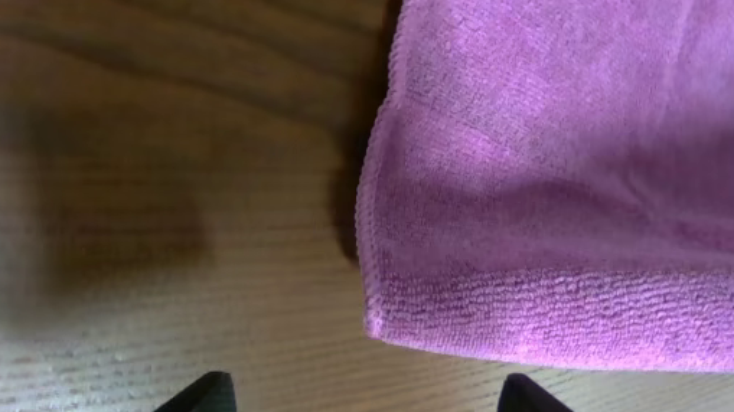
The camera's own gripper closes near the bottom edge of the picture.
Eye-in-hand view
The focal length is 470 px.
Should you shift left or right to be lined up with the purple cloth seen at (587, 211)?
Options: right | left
right
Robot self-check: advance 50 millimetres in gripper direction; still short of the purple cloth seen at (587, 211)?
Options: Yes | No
Yes
